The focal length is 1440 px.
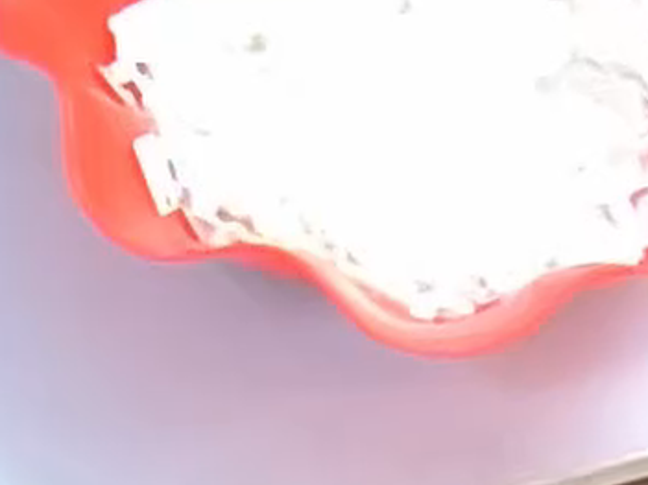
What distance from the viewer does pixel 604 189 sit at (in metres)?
0.41

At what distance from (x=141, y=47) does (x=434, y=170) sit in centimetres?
9.0

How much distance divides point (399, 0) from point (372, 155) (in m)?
0.06

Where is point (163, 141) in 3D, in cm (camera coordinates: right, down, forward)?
(-4.3, -2.7, 38.7)

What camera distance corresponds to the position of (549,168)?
0.41 m

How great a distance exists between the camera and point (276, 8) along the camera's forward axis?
429mm

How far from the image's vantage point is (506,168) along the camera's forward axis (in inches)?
16.19

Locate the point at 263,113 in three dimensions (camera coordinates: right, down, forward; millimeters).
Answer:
(-17, -37, 406)

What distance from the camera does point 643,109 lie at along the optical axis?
1.366 ft

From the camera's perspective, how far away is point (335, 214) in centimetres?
38.7

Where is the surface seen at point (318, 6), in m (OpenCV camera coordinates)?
(-0.002, -0.071, 0.431)

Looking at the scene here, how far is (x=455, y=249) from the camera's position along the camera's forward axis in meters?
0.39

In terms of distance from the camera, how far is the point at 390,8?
43.5 centimetres

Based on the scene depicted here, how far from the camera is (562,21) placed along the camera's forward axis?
435 mm

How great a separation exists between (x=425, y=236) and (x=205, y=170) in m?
0.06
